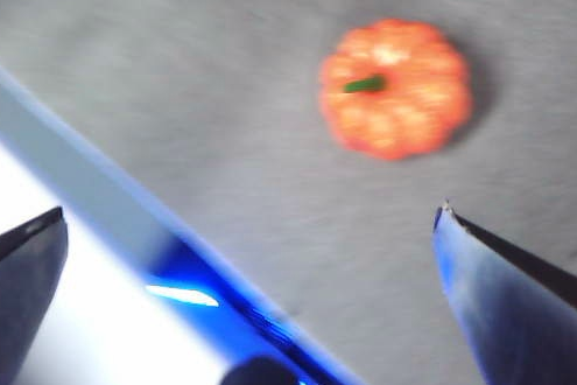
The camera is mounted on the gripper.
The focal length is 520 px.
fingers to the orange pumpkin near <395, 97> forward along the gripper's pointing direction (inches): 6.3
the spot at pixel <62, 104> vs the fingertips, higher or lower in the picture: higher
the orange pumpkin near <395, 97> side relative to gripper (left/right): right
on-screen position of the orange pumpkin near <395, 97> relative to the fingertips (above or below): above
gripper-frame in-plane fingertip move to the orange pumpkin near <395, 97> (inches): 3.1 right, then 0.8 down
